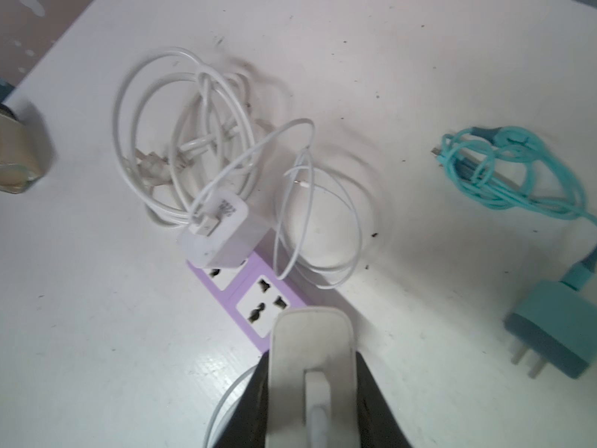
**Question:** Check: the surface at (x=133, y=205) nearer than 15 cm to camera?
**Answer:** No

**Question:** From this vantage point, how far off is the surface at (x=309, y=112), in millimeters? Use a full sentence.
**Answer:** The z-distance from the camera to the surface at (x=309, y=112) is 265 mm.

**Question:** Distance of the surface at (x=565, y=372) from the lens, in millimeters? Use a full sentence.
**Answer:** The surface at (x=565, y=372) has a depth from the camera of 156 mm.

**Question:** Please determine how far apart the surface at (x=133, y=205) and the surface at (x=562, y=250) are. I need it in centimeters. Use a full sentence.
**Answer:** The real-world distance between the surface at (x=133, y=205) and the surface at (x=562, y=250) is approximately 40.8 cm.

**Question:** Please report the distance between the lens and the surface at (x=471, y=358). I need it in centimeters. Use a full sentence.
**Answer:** The camera is separated from the surface at (x=471, y=358) by 18.8 cm.

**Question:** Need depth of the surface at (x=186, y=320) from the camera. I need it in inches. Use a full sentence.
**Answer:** The surface at (x=186, y=320) has a depth from the camera of 9.7 in.

